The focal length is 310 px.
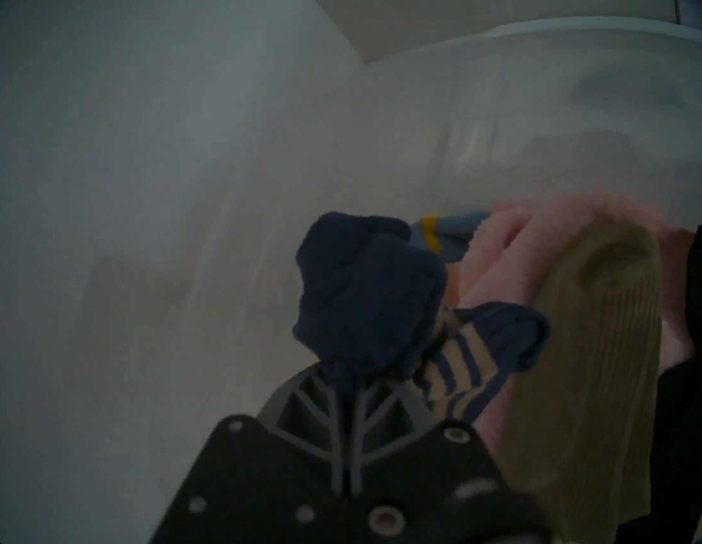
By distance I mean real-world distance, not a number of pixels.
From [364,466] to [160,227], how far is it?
0.361 meters

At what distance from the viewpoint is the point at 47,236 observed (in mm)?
245

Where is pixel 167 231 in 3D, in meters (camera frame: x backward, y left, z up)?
(-0.340, 0.211, 0.047)

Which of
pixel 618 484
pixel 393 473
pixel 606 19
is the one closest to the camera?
pixel 393 473

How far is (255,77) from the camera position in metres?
0.396

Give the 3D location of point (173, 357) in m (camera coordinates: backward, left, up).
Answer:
(-0.362, 0.221, -0.106)

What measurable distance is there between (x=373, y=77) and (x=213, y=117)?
326 millimetres

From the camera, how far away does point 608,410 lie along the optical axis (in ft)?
0.510

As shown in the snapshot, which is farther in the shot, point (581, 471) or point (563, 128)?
point (563, 128)

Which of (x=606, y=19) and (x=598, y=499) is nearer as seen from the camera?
(x=598, y=499)

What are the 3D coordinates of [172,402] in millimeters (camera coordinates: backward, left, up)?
(-365, 228, -166)

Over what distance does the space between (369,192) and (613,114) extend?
32.0 centimetres

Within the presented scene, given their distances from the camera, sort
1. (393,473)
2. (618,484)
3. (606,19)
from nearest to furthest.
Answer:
(393,473) < (618,484) < (606,19)

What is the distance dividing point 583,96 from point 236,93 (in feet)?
1.377

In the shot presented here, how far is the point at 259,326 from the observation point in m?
0.461

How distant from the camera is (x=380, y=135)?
490mm

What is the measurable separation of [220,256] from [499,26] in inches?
20.62

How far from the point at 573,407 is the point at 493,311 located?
3.96 inches

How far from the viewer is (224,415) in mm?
428

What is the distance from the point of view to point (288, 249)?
48.7cm

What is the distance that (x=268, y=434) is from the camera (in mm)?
72

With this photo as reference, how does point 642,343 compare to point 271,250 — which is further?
point 271,250

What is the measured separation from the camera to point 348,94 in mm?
542
